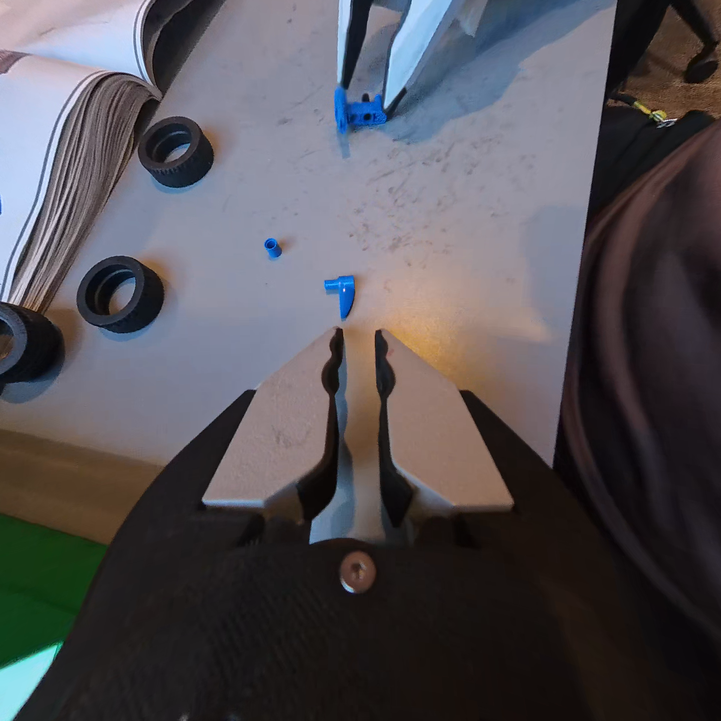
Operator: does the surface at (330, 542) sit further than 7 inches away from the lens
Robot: No.
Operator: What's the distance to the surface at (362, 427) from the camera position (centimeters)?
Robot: 14.6 centimeters.
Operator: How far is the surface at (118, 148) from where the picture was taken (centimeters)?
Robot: 20.1 centimeters.
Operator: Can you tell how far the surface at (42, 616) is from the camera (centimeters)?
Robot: 8.8 centimeters.
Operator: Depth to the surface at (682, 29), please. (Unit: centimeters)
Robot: 95.8 centimeters.
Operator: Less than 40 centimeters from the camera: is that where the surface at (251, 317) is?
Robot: Yes.
